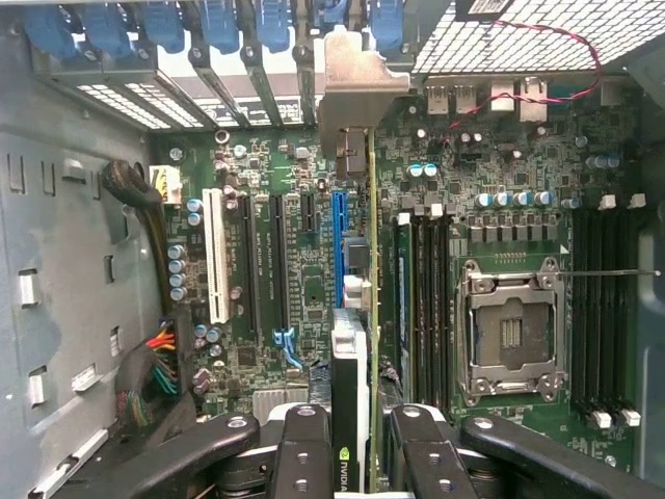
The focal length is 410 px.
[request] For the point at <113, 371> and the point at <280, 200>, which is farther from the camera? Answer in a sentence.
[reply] Of the point at <113, 371> and the point at <280, 200>, the one farther from the camera is the point at <280, 200>.
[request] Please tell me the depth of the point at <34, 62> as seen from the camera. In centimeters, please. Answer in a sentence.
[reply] Measured from the camera, the point at <34, 62> is 15.7 cm away.
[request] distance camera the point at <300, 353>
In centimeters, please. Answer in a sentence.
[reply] Looking through the camera, the point at <300, 353> is about 27.9 cm away.
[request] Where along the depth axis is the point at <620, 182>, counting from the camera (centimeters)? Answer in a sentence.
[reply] The range from the camera to the point at <620, 182> is 27.4 cm.
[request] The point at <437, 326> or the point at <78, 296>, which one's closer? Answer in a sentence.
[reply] Between the point at <78, 296> and the point at <437, 326>, the lens is nearest to the point at <78, 296>.
